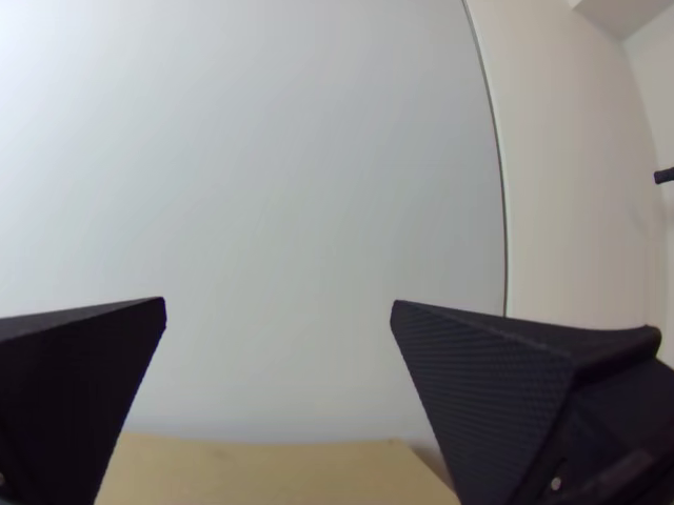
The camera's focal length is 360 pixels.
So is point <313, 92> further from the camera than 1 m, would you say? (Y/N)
N

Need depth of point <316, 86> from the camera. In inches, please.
25.1 in

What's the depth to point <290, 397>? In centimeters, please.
60.0 cm

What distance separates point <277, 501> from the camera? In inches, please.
14.7 in

